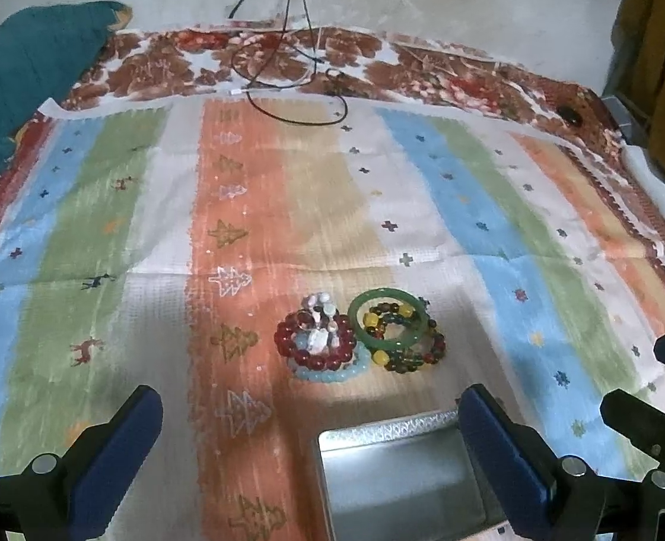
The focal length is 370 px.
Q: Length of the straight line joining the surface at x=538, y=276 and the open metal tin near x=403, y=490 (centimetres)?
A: approximately 32.8 cm
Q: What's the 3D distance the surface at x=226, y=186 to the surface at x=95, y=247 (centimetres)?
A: approximately 17.5 cm
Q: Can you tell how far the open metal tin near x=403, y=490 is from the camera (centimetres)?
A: approximately 23.7 cm
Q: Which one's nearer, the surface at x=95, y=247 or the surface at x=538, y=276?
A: the surface at x=95, y=247
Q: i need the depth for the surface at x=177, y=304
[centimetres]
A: approximately 30.6 cm
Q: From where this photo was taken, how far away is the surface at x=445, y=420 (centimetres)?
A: approximately 24.5 cm
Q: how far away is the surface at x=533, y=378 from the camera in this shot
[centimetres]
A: approximately 32.2 cm
